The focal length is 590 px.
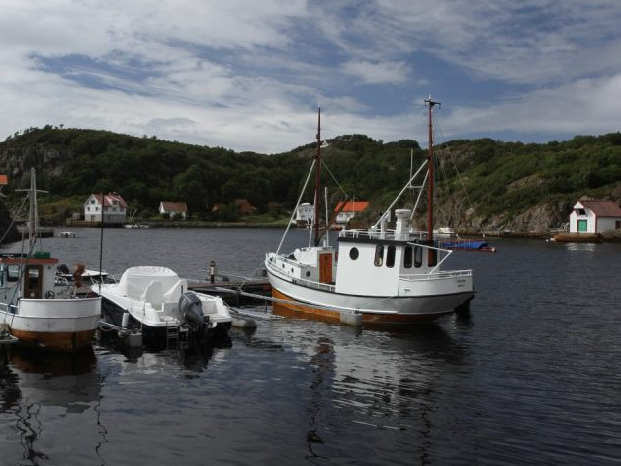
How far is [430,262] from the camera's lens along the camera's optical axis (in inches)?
1158

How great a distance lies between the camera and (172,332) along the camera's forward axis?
74.7 feet

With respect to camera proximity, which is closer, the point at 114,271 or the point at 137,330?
the point at 137,330

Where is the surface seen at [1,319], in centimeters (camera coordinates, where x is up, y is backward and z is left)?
(-326, -2167, 1169)

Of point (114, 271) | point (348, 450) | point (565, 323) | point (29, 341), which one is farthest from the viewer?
point (114, 271)

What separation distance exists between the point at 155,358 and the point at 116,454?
29.0ft

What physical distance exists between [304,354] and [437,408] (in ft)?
23.2

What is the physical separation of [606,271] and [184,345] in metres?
43.4

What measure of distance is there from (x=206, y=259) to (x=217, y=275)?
26902 millimetres

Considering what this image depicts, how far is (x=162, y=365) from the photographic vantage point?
2029cm

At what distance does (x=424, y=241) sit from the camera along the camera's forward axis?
29014 mm

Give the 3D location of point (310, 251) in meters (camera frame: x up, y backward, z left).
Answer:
(-1.07, -33.28, -0.01)

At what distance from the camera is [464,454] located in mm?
13240

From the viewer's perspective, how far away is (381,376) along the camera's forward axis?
1974 cm

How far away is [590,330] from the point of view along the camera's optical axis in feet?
91.9

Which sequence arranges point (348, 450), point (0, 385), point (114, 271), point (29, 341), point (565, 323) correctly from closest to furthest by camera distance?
point (348, 450)
point (0, 385)
point (29, 341)
point (565, 323)
point (114, 271)

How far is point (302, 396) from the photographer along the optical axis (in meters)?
17.2

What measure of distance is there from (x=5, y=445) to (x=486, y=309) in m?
27.4

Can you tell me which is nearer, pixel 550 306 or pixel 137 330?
pixel 137 330

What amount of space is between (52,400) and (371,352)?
11.9 metres

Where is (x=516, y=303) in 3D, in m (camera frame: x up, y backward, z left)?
(-4.28, -36.49, -12.51)

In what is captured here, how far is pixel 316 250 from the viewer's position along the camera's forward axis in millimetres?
33022

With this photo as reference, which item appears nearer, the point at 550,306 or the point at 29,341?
the point at 29,341
